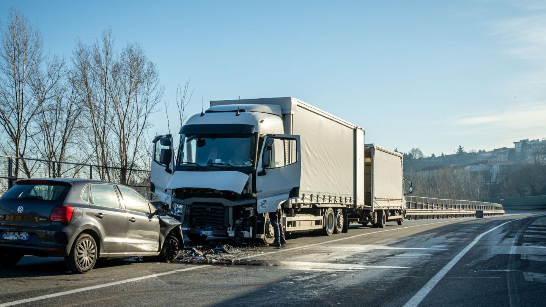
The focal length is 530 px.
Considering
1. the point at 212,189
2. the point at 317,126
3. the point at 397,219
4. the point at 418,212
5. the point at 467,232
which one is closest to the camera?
the point at 212,189

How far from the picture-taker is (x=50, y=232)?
8.19m

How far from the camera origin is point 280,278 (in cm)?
855

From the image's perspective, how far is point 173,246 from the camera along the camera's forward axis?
10845mm

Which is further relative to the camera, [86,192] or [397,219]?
[397,219]

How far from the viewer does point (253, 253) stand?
41.2 feet

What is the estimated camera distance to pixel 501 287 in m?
7.96

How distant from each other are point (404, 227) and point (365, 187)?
400 centimetres

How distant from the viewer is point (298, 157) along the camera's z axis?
14.8 metres

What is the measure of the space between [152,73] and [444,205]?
41106 mm

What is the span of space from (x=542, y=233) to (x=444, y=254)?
34.4 ft

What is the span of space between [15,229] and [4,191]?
6695 millimetres

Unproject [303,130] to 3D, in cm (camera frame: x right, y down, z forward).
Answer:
(94, -72, 1651)

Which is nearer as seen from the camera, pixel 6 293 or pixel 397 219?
pixel 6 293

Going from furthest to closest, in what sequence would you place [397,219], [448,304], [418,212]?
[418,212] > [397,219] > [448,304]

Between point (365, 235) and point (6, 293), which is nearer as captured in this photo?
point (6, 293)

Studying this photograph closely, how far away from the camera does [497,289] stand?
7.76 metres

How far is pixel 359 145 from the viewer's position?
22.8 m

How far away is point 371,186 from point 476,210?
6024 cm

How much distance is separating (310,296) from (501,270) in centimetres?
457

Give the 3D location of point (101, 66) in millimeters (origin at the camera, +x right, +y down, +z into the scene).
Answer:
(-10978, -5549, 33927)

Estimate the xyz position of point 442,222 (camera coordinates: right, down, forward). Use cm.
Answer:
(1098, 449, 3457)

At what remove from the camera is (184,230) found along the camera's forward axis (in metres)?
13.5
